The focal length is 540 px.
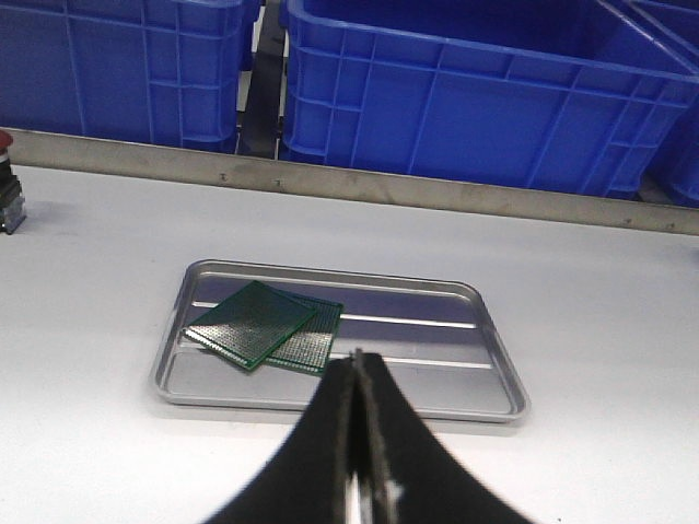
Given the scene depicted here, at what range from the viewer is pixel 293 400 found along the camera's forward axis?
32.9 cm

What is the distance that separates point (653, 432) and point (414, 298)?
0.615ft

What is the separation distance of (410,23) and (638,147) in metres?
0.37

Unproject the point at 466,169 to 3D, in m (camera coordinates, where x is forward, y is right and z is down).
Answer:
(0.589, 0.128, -0.102)

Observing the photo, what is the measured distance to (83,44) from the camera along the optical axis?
47.7 centimetres

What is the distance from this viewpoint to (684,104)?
547 mm

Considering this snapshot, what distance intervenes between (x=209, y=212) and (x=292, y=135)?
4.77 inches

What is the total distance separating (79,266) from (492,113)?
0.41 meters

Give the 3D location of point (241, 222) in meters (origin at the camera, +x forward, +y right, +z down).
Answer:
(0.506, -0.102, -0.037)

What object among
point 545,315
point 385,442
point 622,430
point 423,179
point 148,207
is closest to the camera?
point 385,442

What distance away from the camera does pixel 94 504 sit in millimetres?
259

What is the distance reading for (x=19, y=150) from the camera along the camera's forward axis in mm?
528

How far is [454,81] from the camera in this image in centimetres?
52.0

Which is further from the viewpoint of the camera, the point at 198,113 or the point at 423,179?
the point at 423,179

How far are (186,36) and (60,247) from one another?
0.21m

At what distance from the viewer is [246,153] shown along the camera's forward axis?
1.825 feet

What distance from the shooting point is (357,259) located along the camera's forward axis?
485 mm

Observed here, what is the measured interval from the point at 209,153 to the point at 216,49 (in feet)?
0.34

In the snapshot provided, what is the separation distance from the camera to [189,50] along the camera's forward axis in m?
0.48

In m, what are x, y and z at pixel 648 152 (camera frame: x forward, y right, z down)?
(0.587, 0.323, -0.118)

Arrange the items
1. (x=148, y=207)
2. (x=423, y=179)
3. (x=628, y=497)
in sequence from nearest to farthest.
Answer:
(x=628, y=497) < (x=148, y=207) < (x=423, y=179)

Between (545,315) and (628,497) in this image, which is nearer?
(628,497)
